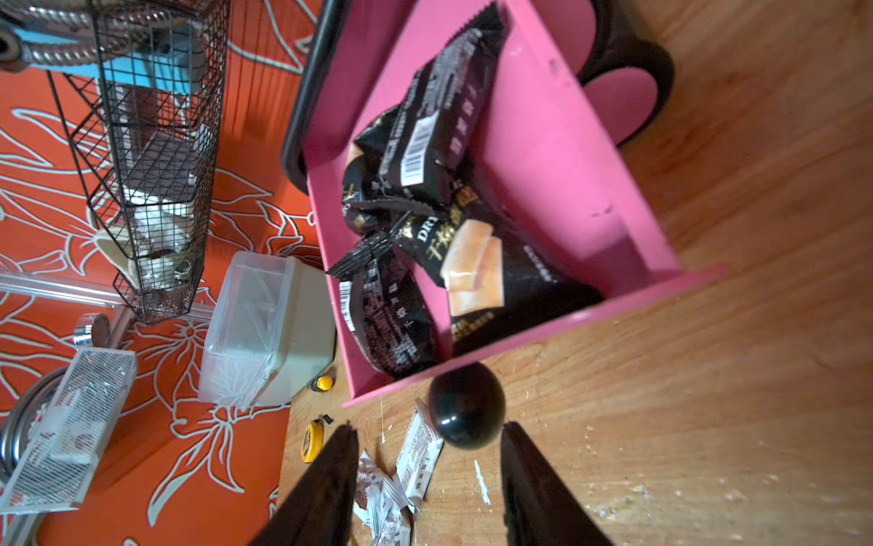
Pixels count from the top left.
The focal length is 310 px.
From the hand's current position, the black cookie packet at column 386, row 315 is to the left.
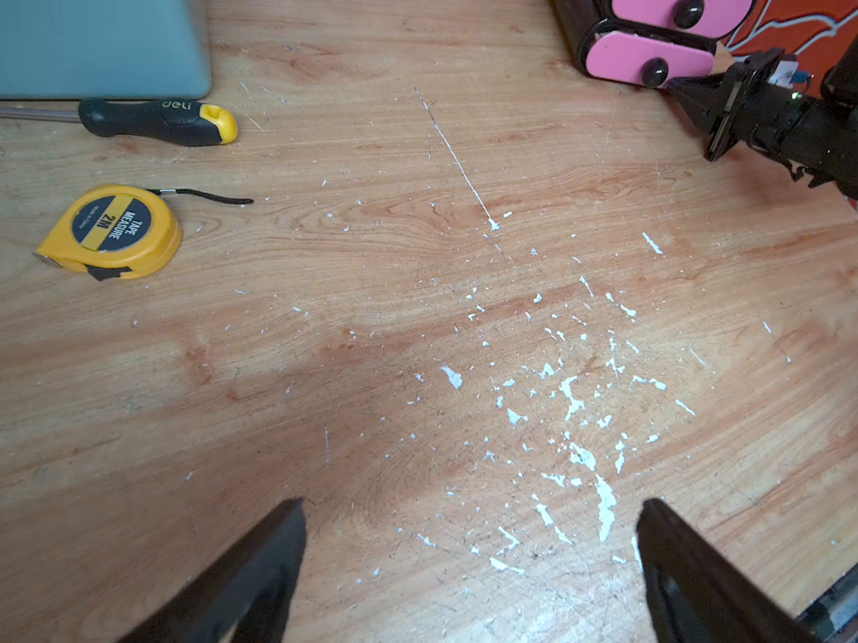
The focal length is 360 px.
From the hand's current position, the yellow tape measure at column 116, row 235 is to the left.
